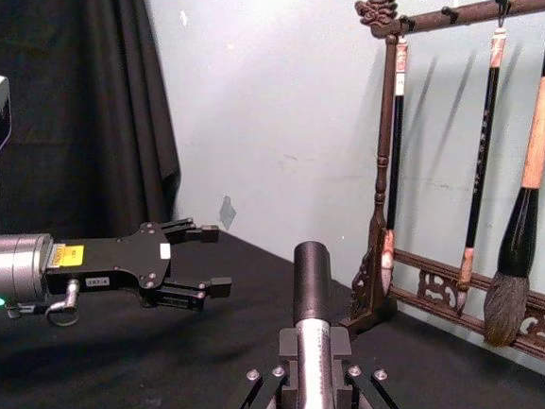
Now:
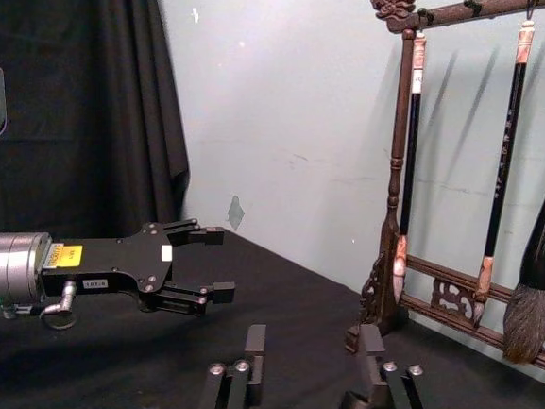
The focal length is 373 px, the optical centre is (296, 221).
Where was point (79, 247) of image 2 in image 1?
[81, 247]
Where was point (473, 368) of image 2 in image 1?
[458, 354]
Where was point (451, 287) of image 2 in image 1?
[436, 278]
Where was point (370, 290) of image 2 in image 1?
[360, 283]
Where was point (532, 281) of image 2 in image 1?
[508, 269]
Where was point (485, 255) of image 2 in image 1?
[466, 247]
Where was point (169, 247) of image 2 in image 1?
[167, 245]
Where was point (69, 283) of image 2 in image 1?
[72, 282]
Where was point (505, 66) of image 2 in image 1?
[481, 70]
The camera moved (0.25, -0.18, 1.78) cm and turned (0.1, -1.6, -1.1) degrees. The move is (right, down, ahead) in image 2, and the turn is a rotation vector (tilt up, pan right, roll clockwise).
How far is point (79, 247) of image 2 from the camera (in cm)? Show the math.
Same point in image 1: (81, 247)
Lens distortion: small
Without the rotation = (81, 247) rotated by (-0.1, 1.6, 1.1) degrees = (94, 243)
Disparity in x = 94 - 79 = 15 px
Pixels from centre = 94 - 296 = -202 px
Depth = (focal length * move right - pixels from centre * move ahead) / disparity = (373 * 0.25 - (-202) * 1.78) / 15 = (93.25 - (-359.56)) / 15 = 452.81 / 15 = 30.2 cm
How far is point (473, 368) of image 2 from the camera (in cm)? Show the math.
Same point in image 1: (458, 354)
Lens distortion: small
Without the rotation = (458, 354) rotated by (-0.1, 1.6, 1.1) degrees = (468, 360)
Disparity in y = 360 - 368 = -8 px, too small to triangulate
Depth: about 37.5 cm
